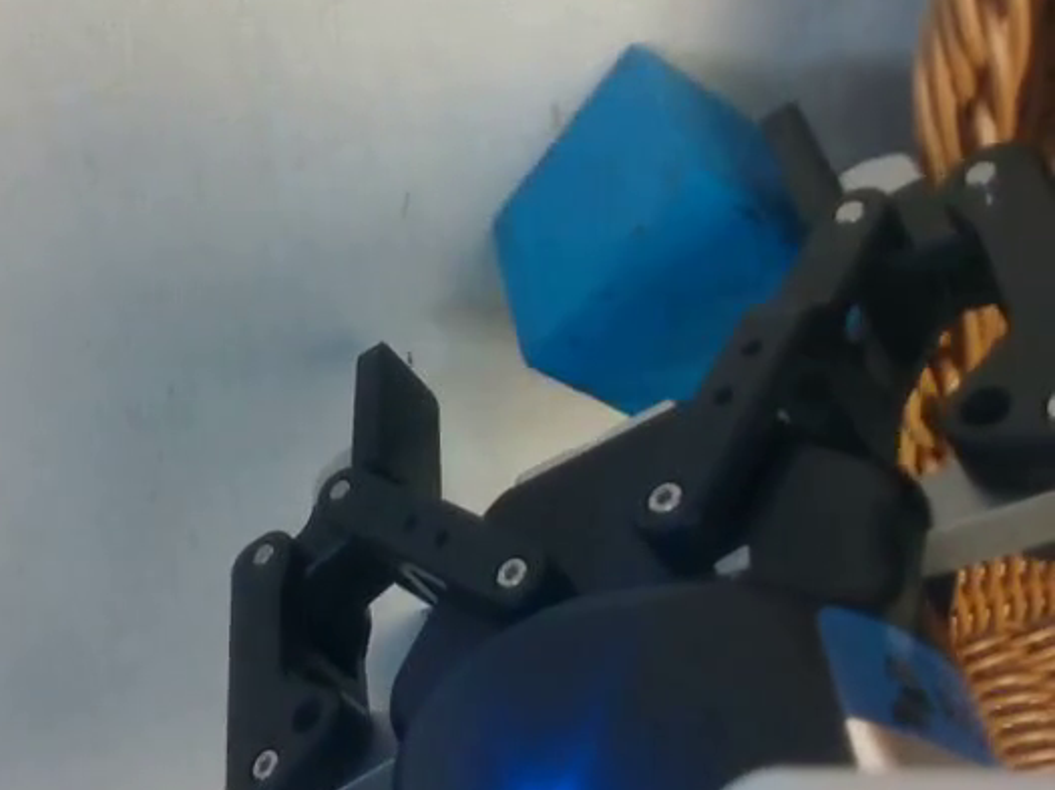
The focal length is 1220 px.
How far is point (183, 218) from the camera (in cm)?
26.5
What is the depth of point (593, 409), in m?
0.31
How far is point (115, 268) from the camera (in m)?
0.27
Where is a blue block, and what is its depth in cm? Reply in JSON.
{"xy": [646, 250], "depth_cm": 21.4}
